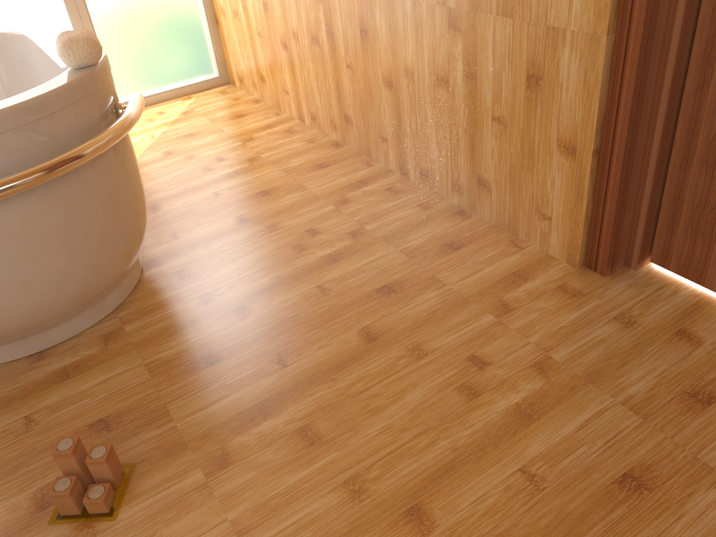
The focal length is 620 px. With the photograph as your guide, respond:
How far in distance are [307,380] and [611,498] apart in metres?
0.72

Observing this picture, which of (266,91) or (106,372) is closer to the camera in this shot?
(106,372)

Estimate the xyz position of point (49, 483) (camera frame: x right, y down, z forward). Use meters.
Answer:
(-0.67, 0.47, 1.35)

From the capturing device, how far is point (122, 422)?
148 centimetres

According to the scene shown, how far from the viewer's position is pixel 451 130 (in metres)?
2.06

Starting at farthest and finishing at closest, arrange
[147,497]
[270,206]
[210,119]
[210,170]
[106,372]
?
[210,119] > [210,170] > [270,206] > [106,372] > [147,497]

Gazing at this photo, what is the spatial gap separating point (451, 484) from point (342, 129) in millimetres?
1809

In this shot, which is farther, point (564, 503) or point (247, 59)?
point (247, 59)

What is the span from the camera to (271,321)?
5.71ft

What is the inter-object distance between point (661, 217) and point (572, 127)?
353 mm

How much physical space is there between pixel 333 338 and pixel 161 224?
98 cm

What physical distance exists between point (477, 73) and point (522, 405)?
997mm

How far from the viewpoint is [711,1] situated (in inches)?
53.5

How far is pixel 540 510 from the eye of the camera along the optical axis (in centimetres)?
118

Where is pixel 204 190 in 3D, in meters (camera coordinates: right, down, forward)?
(-0.62, -0.31, 2.49)

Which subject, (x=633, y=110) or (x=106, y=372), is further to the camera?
(x=106, y=372)

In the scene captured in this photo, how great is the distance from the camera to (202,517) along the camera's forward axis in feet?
4.07

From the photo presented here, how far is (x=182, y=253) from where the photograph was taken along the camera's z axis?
2101 millimetres

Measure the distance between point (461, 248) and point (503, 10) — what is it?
696 mm

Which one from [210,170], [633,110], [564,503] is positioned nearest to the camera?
[564,503]

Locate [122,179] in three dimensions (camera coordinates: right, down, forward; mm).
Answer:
(-630, -238, 1654)

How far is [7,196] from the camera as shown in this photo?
1307 millimetres

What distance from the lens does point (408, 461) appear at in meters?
1.30
